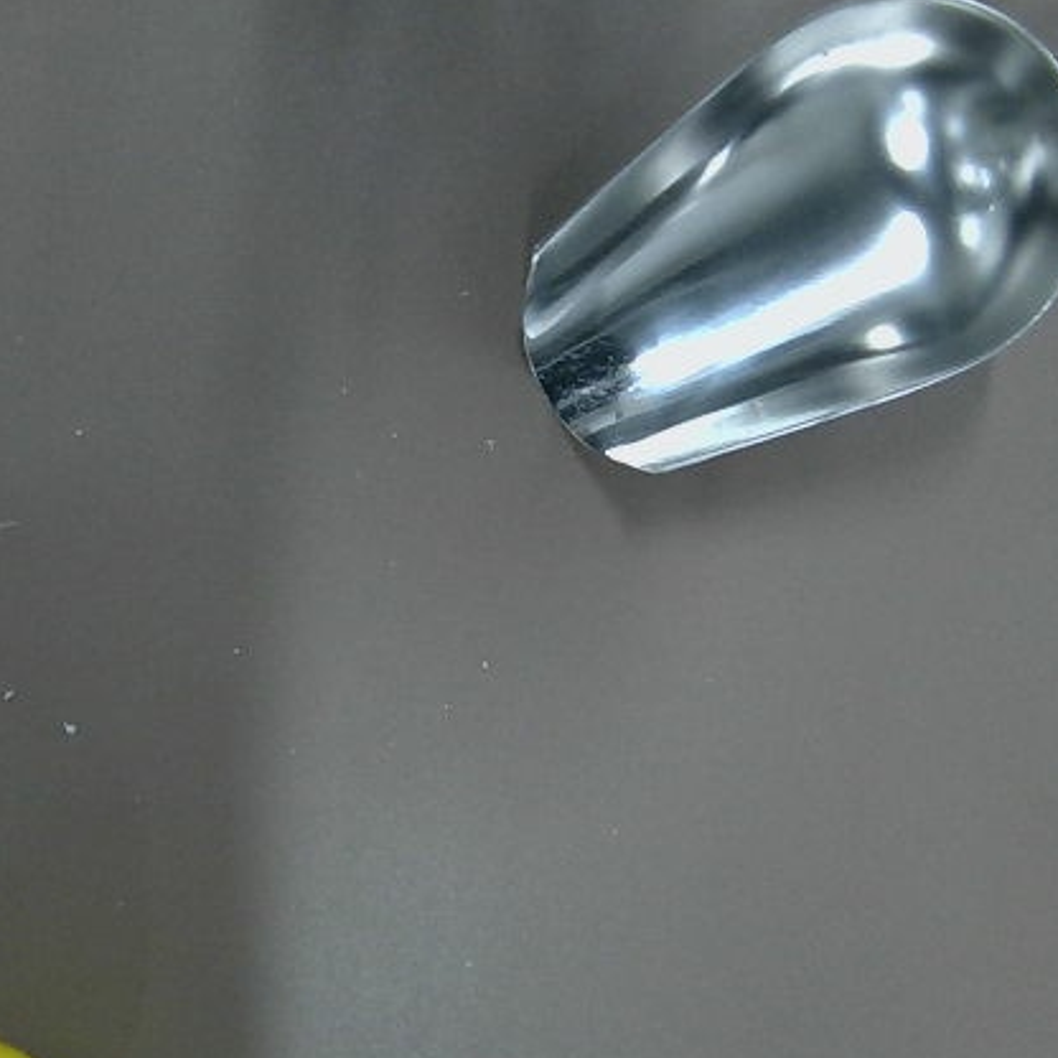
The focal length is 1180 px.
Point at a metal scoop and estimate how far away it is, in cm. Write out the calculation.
Pixel: (822, 230)
Edge pixels: (849, 6), (989, 356)
Apparent size = √((989 − 849)² + (356 − 6)²) = 377 px
Actual size ≈ 9.6 cm
Depth = focal length × actual size / apparent size = 1180 × 9.6 / 377 = 30.0 cm
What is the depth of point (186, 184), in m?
0.33
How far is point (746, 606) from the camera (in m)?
0.34
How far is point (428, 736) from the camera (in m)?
0.34
